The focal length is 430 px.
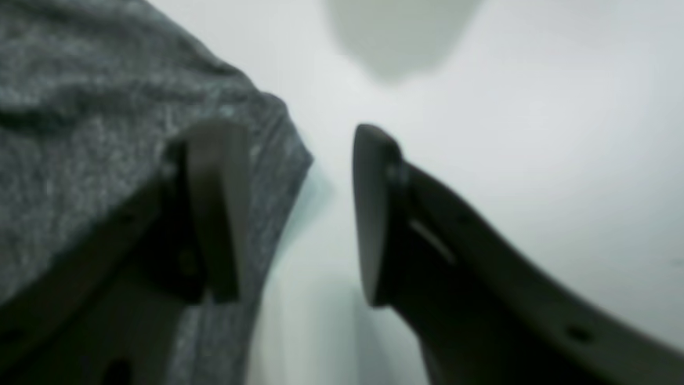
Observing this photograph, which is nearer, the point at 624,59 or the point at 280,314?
the point at 280,314

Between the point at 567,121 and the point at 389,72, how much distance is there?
0.09 m

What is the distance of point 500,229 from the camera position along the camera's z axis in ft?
0.63

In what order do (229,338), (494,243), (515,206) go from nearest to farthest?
(494,243)
(229,338)
(515,206)

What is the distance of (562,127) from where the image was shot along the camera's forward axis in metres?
0.21

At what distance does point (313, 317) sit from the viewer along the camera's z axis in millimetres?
160

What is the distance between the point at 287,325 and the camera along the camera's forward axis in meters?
0.16

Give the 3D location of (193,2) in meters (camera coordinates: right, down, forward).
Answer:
(-0.061, -0.078, 0.169)

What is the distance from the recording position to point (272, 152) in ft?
0.55

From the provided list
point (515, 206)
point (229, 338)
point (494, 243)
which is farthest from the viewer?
point (515, 206)

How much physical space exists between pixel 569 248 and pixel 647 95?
10.2 cm

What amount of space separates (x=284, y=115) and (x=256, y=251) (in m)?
0.06

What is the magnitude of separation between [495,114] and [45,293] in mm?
190

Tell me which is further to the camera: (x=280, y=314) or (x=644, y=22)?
(x=644, y=22)

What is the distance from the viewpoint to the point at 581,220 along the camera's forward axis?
0.21 metres

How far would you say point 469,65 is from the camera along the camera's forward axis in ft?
0.67

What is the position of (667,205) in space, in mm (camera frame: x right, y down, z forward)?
(157, 6, 224)

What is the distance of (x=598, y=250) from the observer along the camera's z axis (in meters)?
0.20

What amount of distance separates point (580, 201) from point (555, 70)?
0.214ft

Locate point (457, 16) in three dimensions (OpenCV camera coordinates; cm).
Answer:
(5.4, -8.3, 20.9)

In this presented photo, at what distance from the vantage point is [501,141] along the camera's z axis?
7.94 inches

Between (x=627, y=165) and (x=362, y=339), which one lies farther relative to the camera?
(x=627, y=165)
